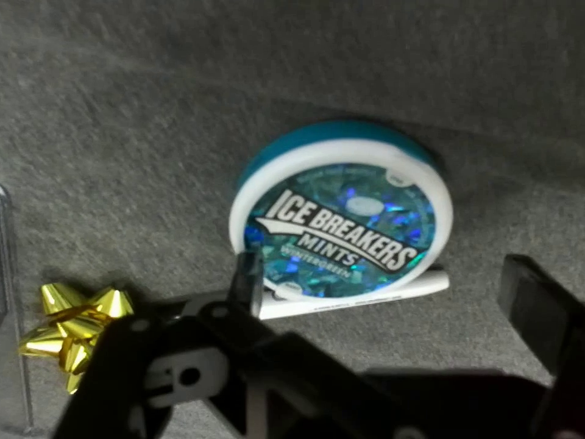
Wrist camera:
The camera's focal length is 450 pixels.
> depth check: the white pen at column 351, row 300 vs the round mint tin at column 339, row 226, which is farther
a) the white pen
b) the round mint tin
a
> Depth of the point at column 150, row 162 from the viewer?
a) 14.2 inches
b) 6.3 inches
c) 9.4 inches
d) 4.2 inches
b
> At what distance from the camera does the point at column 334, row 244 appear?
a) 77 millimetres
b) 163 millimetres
b
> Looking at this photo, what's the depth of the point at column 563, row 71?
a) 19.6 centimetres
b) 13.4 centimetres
b
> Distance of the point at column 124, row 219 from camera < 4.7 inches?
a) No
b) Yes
a
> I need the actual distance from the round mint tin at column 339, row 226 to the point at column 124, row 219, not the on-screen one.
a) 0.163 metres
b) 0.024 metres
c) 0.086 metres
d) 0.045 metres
c
